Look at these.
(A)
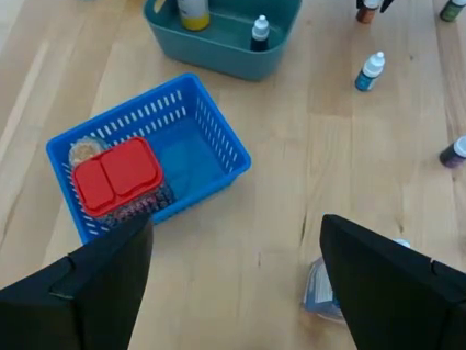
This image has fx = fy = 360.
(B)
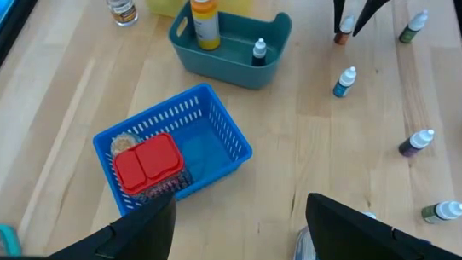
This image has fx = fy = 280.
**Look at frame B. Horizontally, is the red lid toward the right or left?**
Left

